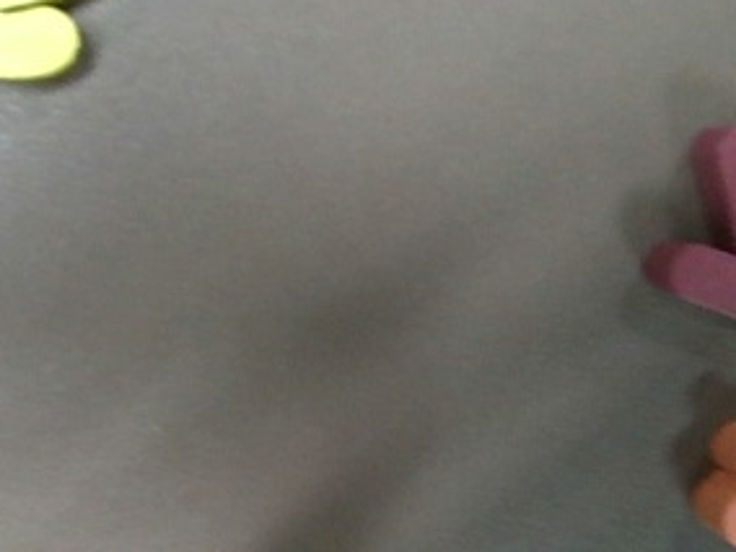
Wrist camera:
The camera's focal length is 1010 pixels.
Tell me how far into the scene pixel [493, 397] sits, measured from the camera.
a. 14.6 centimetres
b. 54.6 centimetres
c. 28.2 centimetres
a
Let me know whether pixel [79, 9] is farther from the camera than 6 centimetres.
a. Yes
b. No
a
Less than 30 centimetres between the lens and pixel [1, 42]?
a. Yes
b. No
a
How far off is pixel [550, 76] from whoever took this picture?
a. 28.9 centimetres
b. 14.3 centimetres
b
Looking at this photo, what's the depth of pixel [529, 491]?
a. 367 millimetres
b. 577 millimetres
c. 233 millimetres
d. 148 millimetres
d
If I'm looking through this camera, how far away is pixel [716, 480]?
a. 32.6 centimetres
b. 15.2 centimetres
b
